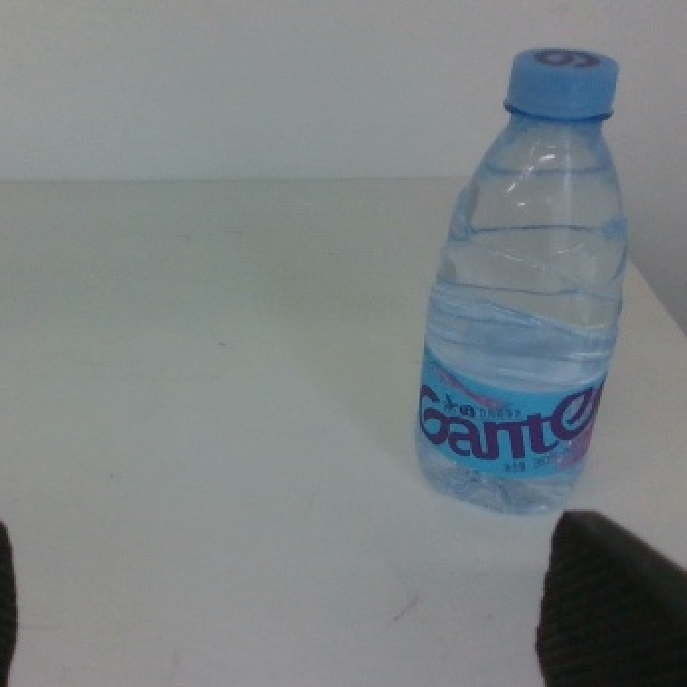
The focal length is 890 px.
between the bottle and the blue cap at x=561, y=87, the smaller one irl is the blue cap.
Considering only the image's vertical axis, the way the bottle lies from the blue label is up.
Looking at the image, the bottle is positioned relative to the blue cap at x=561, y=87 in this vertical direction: down.
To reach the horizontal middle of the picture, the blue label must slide left.
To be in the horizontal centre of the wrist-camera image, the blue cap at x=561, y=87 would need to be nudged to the left.
